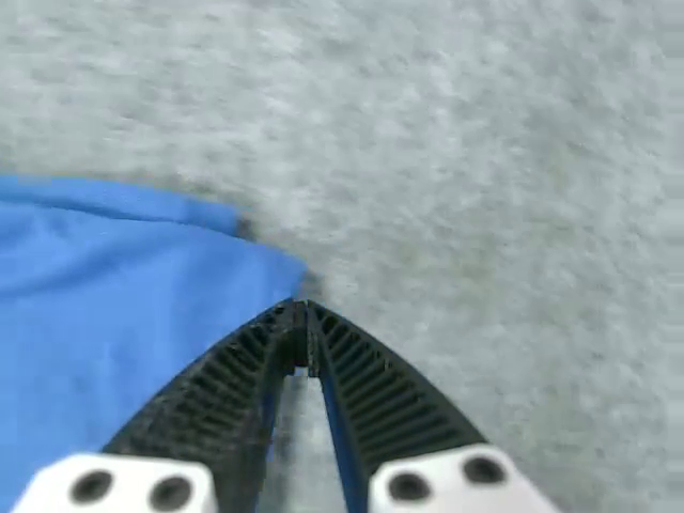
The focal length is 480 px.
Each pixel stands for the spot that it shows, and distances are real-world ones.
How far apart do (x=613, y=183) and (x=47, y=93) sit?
217 mm

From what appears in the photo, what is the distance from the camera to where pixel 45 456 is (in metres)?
0.16

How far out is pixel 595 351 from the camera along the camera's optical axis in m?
0.19

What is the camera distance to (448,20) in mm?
191

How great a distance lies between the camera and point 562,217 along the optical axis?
0.20m

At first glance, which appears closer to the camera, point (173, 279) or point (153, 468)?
point (153, 468)

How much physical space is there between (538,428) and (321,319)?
0.12m

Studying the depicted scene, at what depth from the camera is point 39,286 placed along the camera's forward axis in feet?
0.53

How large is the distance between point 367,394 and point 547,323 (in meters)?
0.12

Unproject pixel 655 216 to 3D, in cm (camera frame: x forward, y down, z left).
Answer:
(19.9, -1.4, -13.0)

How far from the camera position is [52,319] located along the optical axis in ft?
0.53

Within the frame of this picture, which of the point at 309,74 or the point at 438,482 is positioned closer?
the point at 438,482

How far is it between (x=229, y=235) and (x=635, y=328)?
164 mm

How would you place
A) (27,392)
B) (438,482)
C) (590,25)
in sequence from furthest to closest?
(590,25), (27,392), (438,482)

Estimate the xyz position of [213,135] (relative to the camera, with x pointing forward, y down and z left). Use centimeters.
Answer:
(17.8, -4.2, 4.5)

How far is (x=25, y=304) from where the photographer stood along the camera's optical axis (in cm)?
16.3

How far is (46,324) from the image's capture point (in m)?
0.16

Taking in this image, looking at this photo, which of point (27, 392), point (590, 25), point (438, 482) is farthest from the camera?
point (590, 25)

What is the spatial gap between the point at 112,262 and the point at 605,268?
18.6cm

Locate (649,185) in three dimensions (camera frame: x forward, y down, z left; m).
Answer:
(0.199, -0.026, -0.128)

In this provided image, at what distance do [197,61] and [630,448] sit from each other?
0.22 meters

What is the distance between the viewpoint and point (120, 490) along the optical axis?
2.82 inches
